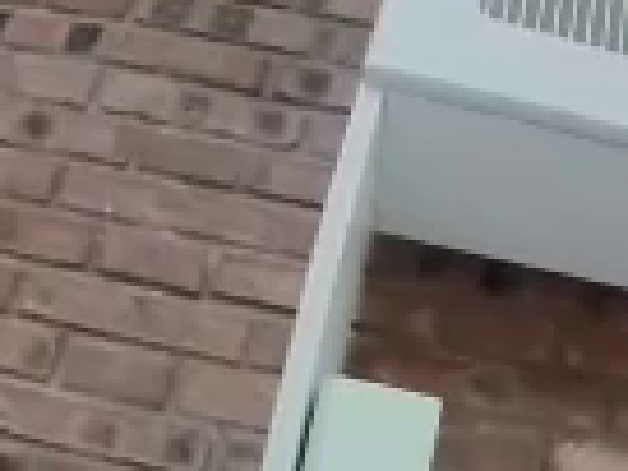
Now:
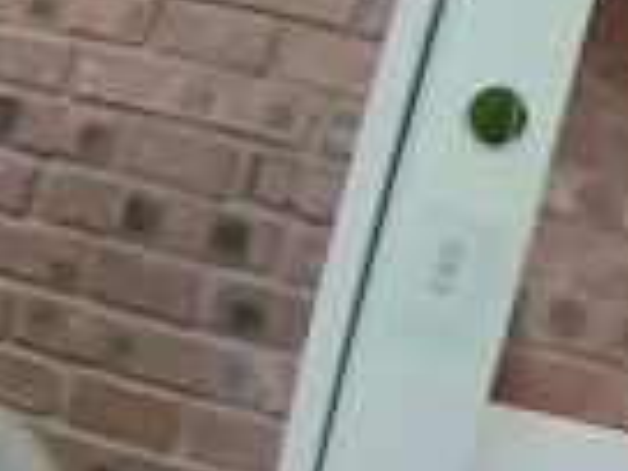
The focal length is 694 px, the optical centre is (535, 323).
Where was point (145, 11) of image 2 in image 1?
[49, 347]
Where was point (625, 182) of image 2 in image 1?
out of view
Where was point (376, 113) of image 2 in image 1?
out of view
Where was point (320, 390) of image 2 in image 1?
out of view
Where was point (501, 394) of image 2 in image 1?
out of view
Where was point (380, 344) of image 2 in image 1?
out of view
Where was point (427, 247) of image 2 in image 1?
out of view
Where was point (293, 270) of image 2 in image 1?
out of view
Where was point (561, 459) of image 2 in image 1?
out of view
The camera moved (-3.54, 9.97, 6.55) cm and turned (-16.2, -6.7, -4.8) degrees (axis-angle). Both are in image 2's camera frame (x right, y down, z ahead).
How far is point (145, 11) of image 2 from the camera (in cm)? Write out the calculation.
In image 1: (49, 347)
Lens distortion: too large to triangulate
Depth: about 56.6 cm
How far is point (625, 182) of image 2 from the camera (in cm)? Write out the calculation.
In image 1: out of view, so can't triangulate
Depth: about 63.7 cm
